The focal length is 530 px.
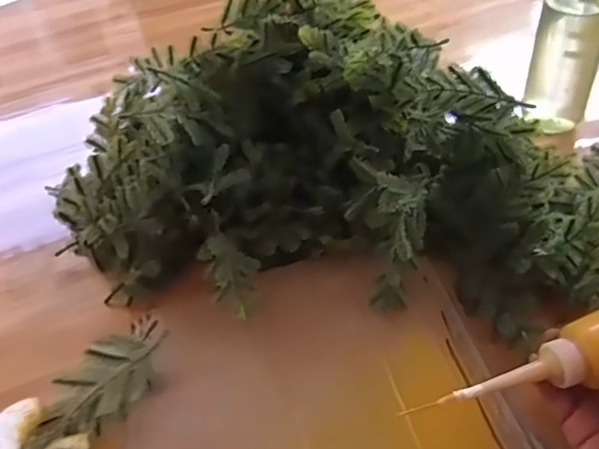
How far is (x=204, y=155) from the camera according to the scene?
47.5 cm

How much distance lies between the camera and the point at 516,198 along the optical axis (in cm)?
43.8

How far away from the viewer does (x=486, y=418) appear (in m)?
0.381

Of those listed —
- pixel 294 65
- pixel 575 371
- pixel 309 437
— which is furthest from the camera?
pixel 294 65

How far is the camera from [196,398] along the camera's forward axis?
41.5 cm

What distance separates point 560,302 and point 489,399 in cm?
10.4

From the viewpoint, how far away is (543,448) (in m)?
0.366

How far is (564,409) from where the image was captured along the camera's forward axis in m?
0.361

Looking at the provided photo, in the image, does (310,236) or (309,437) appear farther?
(310,236)

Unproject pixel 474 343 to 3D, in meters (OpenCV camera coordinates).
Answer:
(0.141, 0.096, 0.425)

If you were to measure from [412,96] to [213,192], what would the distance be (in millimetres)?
192

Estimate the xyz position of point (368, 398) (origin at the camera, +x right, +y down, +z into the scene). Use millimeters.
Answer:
(52, 129, 399)

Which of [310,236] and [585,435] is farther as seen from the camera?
[310,236]

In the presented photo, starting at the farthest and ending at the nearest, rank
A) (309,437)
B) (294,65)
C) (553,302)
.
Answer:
(294,65) → (553,302) → (309,437)

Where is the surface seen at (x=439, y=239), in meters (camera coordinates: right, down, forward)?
(0.126, 0.014, 0.471)

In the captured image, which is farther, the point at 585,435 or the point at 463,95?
the point at 463,95

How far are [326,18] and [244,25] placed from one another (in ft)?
0.283

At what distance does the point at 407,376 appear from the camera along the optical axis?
0.408m

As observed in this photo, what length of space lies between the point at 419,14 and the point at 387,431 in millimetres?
642

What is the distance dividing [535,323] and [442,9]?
0.551 m

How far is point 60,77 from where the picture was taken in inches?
30.09

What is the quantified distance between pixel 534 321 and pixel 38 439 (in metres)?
0.372

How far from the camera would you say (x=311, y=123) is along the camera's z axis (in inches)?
19.24
